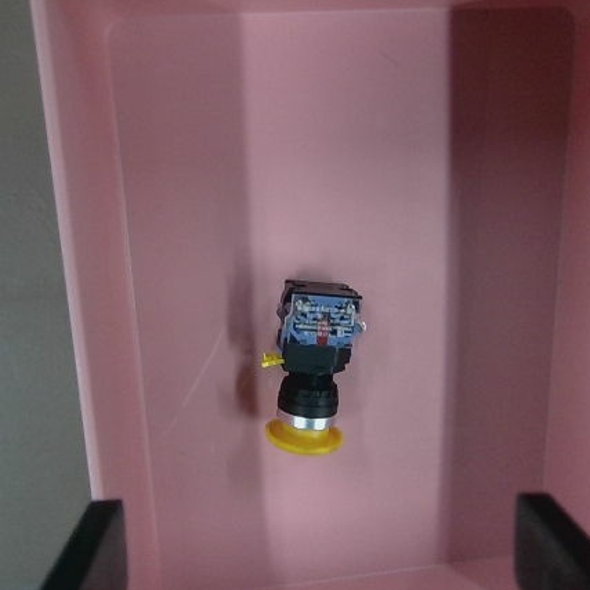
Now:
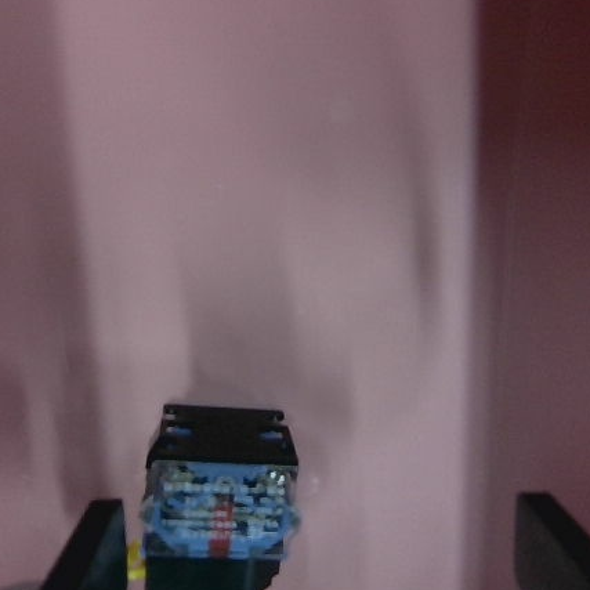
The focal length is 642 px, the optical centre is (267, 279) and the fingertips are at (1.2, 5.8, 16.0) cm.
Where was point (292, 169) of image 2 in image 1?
[355, 154]
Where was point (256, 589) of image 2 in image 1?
[339, 364]
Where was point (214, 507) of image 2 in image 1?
[321, 319]
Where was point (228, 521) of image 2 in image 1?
[327, 327]
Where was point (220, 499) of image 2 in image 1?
[324, 315]
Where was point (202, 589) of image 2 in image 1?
[312, 364]
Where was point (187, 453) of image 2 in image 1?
[307, 291]
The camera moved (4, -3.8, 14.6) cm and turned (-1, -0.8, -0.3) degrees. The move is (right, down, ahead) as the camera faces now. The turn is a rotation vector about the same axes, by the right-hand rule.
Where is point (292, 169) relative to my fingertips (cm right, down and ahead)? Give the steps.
Same point in image 1: (355, 154)
Lens distortion: small
Corrected for the turn = (355, 154) rotated by (1, 0.8, 0.3) degrees = (365, 143)
Shift in x = 365 - 292 = 73 px
Pixels from centre = 365 - 267 = 98 px
Depth = (focal length · move right - pixels from centre · move ahead) / shift = (642 · 4 - 98 · 14.6) / 73 = (2568 - 1430.8) / 73 = 1137.2 / 73 = 15.6 cm
Right of the camera = (x - centre x) · depth / focal length = (292 - 267) · 15.6 / 642 = 0.6 cm
Down from the camera = (y - centre y) · depth / focal length = (169 - 279) · 15.6 / 642 = -2.7 cm
Offset = (right, down, depth) - fingertips = (0.6, -2.7, 15.6) - (1.2, 5.8, 16.0) = (-0.6, -8.5, -0.4) cm
Would closing now pinch that exact spot? no
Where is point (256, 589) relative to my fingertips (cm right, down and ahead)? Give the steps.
Same point in image 1: (339, 364)
Lens distortion: small
Corrected for the turn = (339, 364) rotated by (1, 0.8, 0.3) degrees = (348, 353)
Shift in y = 353 - 589 = -236 px
Pixels from centre = 353 - 279 = 74 px
Depth = (focal length · move down - pixels from centre · move ahead) / shift = (642 · (-3.8) - 74 · 14.6) / (-236) = (-2439.6 - 1080.4) / (-236) = -3520 / (-236) = 14.9 cm
Right of the camera = (x - centre x) · depth / focal length = (256 - 267) · 14.9 / 642 = -0.3 cm
Down from the camera = (y - centre y) · depth / focal length = (589 - 279) · 14.9 / 642 = 7.2 cm
Offset = (right, down, depth) - fingertips = (-0.3, 7.2, 14.9) - (1.2, 5.8, 16.0) = (-1.5, 1.4, -1.1) cm
Would closing now pinch that exact spot? maybe
